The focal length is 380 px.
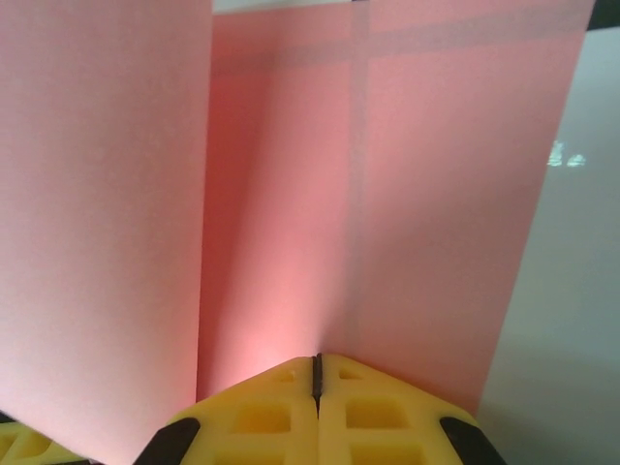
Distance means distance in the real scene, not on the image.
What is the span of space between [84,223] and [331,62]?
57 mm

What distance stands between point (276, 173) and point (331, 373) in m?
0.046

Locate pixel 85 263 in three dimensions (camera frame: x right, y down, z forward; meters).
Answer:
(-0.045, 0.005, 0.076)

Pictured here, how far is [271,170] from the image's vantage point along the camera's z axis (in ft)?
0.300

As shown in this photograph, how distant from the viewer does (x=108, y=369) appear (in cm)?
8.8

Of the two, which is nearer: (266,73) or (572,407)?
(572,407)

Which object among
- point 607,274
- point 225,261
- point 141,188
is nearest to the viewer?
point 607,274

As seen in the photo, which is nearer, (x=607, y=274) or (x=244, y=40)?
(x=607, y=274)

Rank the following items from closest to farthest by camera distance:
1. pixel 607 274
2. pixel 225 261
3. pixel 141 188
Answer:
pixel 607 274, pixel 141 188, pixel 225 261

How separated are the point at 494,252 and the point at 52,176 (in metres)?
0.078

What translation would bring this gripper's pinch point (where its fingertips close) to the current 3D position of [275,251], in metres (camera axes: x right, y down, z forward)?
(-0.011, -0.031, 0.004)

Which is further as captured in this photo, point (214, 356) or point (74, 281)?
point (214, 356)

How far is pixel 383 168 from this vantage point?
2.81 inches

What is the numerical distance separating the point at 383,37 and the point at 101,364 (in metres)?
0.091

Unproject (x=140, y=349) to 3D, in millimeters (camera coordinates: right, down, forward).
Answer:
(-39, 26, 89)

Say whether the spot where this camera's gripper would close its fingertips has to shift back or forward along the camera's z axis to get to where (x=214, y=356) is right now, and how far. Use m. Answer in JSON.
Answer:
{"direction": "forward", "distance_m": 0.035}

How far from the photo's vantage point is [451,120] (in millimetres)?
62

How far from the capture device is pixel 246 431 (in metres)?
0.070

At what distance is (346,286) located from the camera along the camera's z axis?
85 millimetres

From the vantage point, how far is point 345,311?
0.286 feet

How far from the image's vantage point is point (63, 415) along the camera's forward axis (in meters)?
0.093

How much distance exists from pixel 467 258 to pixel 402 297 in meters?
0.016

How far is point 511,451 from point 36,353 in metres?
0.099

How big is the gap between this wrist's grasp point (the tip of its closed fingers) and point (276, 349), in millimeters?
18

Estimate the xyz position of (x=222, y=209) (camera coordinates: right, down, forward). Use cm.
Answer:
(-2.4, -0.8, 10.7)

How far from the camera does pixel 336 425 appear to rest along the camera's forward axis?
61 millimetres

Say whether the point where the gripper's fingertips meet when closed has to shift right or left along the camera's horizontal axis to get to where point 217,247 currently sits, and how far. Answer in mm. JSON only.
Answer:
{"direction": "left", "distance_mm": 29}
